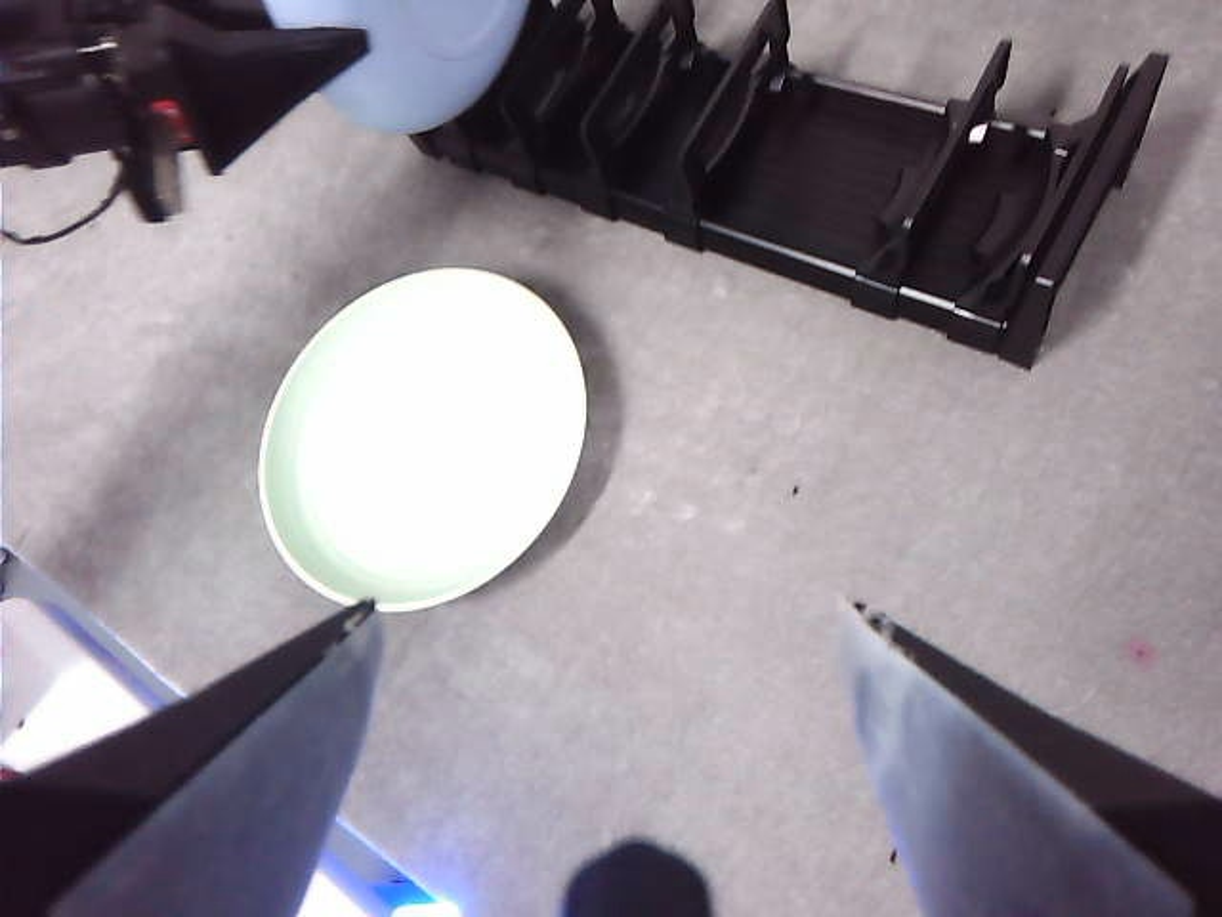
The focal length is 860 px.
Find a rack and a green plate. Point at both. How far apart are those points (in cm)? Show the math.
Rack: at (821, 163), depth ≈ 46.9 cm
Green plate: at (424, 436), depth ≈ 50.0 cm
Offset across the image ≈ 26.8 cm
Depth offset = 50.0 - 46.9 = 3.1 cm
Distance = sqrt(offset across the image^2 + depth offset^2) = sqrt(26.8^2 + 3.1^2) = 27.0 cm
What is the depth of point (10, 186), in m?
0.69
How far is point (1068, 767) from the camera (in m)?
0.09
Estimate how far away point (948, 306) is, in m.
0.41
